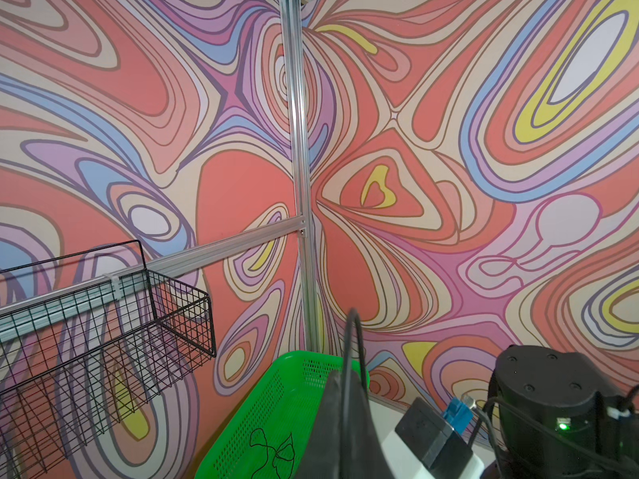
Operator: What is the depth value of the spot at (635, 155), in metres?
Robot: 0.380 metres
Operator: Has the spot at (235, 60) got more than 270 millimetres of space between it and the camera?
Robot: yes
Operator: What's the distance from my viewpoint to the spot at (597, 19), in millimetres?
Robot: 370 millimetres
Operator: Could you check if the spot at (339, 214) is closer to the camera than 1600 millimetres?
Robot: yes
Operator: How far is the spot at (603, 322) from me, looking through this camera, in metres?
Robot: 0.450 metres
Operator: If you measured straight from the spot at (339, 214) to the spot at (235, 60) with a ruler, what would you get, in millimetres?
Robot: 397 millimetres
